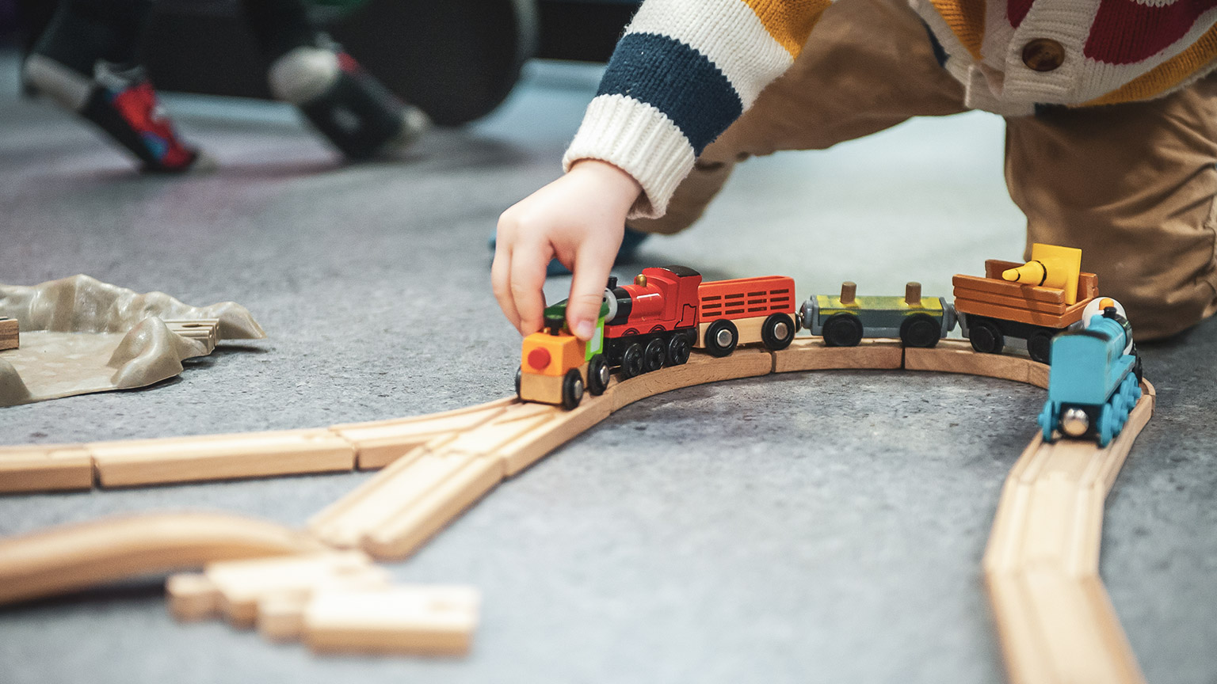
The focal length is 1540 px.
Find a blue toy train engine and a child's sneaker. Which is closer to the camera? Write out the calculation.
Blue toy train engine: pixel (1093, 378), depth ~ 57.8 cm
Child's sneaker: pixel (118, 110), depth ~ 119.5 cm
Compare the depths: 57.8 < 119.5
Closer: blue toy train engine
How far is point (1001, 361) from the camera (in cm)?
70.4
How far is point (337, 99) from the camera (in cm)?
130.4
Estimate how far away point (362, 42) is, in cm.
162.6
